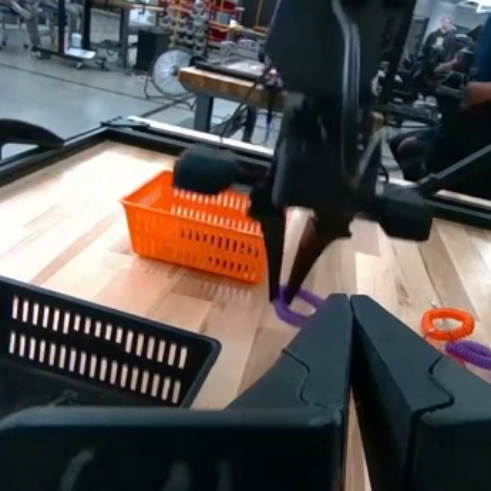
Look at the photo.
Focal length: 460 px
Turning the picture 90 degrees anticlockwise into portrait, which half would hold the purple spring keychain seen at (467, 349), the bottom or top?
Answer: top
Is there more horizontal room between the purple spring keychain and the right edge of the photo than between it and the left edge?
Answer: no
